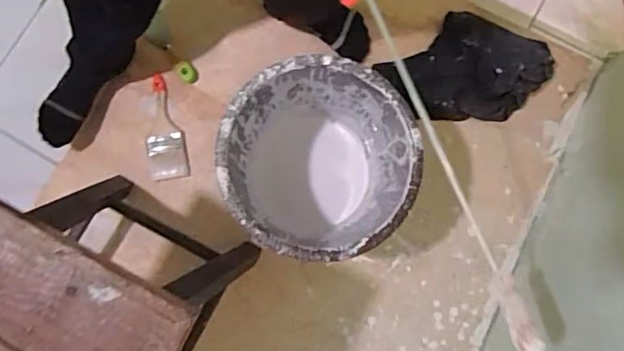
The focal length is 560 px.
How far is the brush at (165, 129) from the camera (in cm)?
109.9
